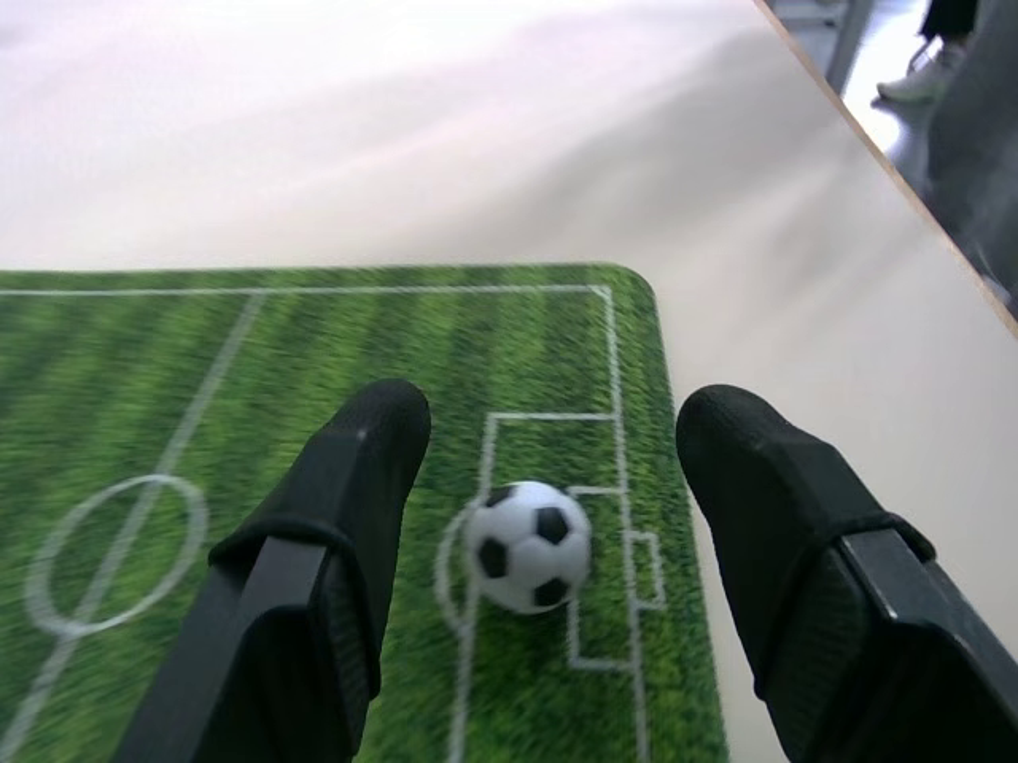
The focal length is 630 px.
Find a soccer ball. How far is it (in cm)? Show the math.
Position in the image: (528, 533)
Edge pixels: (528, 482), (528, 612)
Apparent size = 612 - 482 = 130 px
Real size ~ 2.5 cm
Depth = focal length * real size / apparent size = 630 * 2.5 / 130 = 12.1 cm
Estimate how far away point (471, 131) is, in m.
0.30
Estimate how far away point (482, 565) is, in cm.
12.3
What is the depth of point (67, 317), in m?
0.22
